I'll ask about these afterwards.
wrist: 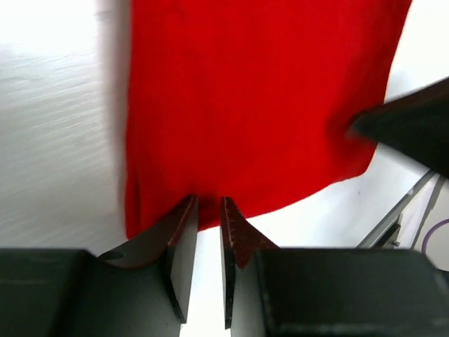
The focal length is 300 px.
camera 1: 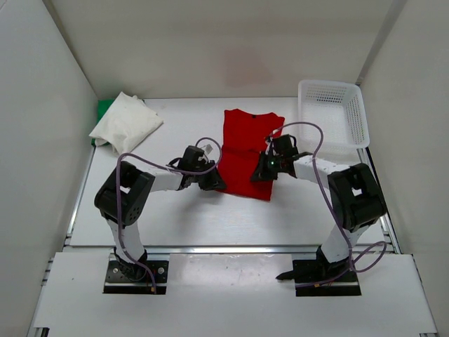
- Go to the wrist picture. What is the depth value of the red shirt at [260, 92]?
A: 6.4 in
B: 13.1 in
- A
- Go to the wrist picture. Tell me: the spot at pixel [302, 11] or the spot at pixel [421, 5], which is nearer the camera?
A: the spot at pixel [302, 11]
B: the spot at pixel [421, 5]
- A
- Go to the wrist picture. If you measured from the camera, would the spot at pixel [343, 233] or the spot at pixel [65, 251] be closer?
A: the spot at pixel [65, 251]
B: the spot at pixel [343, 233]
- A
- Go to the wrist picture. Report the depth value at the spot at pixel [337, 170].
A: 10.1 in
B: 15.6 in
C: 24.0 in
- A
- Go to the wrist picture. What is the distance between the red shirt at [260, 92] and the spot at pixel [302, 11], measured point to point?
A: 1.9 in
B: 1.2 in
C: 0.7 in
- A
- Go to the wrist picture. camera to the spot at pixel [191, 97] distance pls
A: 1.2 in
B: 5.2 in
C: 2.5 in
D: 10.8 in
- B
